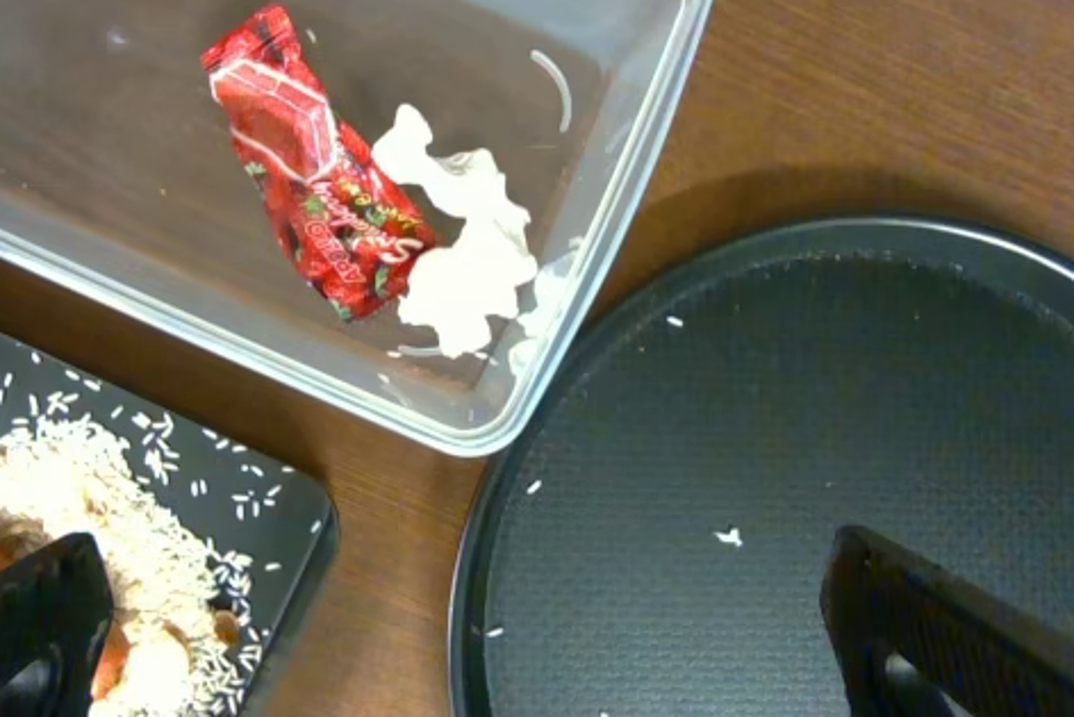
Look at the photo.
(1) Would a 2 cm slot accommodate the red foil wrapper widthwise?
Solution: nope
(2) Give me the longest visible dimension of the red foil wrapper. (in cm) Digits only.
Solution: 12.9
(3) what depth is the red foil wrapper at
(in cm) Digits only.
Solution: 31.4
